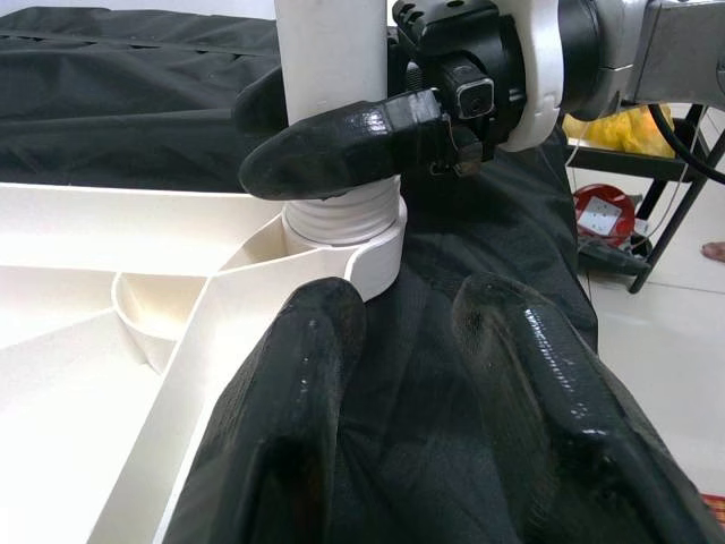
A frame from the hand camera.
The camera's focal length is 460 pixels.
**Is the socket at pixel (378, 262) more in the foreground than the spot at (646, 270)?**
Yep.

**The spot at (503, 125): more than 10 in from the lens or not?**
Nope.

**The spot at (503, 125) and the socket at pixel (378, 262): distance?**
They're about 7.4 cm apart.

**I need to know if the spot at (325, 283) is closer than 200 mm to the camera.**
Yep.

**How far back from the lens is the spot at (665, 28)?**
It's roughly 16.1 cm from the lens.

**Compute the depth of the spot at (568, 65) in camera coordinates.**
That's 16.3 cm.

